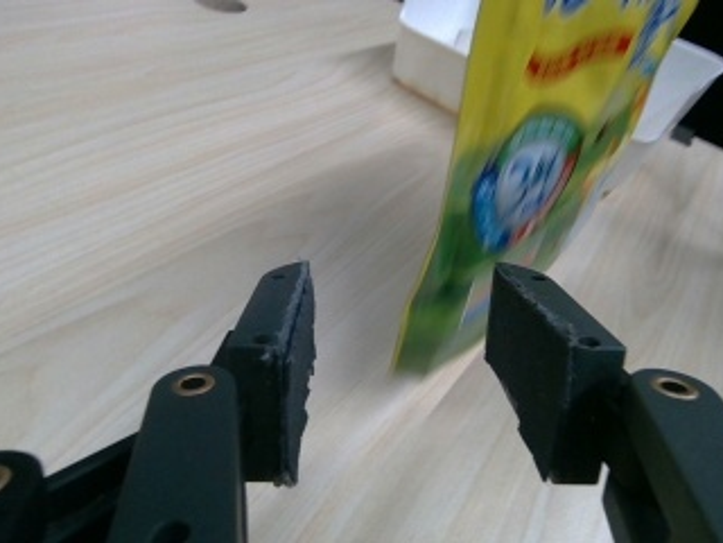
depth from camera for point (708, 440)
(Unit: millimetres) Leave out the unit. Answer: 57
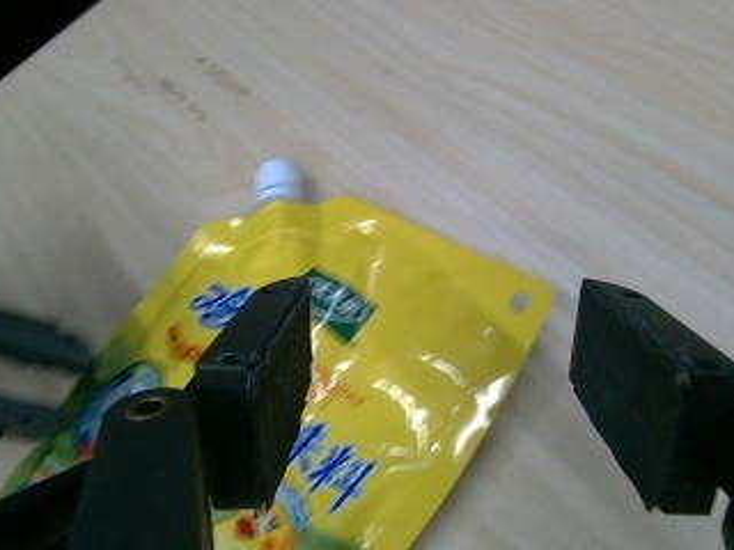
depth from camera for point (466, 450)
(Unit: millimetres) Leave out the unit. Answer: 157
